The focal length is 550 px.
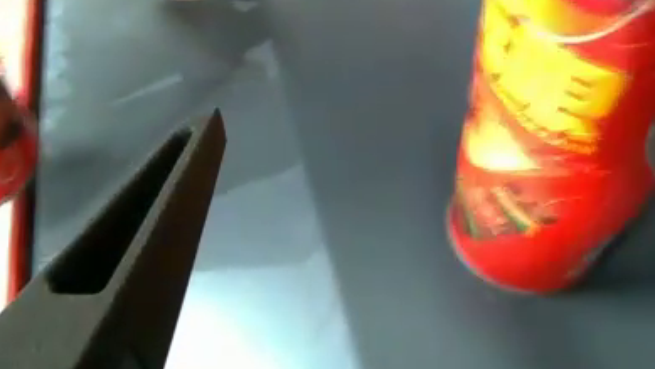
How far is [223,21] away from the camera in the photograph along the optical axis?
1.078 feet

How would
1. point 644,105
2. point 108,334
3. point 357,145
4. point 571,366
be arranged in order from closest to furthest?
1. point 108,334
2. point 644,105
3. point 571,366
4. point 357,145

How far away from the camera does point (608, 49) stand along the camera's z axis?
104 mm

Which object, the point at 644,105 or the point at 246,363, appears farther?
the point at 246,363

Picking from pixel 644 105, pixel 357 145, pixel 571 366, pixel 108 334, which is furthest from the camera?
pixel 357 145

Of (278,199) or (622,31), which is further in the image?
(278,199)

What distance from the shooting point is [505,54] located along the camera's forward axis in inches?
5.06

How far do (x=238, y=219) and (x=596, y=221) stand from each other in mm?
163

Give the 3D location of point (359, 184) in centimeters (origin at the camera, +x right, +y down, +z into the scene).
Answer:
(1.6, 0.0, 26.8)

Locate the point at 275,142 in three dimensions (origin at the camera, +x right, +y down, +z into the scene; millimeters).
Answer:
(-26, -22, 286)

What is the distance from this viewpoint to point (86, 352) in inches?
2.95

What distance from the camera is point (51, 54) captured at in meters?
0.33

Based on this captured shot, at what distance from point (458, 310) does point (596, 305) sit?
0.191 feet

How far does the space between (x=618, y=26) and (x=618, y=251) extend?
0.16 metres

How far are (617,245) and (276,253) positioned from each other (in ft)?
0.50

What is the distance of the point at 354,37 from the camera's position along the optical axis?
1.024 ft

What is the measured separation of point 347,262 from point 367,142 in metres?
0.06

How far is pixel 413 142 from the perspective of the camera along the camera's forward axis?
10.85 inches

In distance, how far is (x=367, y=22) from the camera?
12.46 inches

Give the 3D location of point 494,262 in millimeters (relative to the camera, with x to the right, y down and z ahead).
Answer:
(67, 31, 217)

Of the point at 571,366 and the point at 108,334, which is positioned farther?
the point at 571,366

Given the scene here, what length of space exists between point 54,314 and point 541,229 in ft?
0.47

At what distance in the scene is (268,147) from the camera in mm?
285
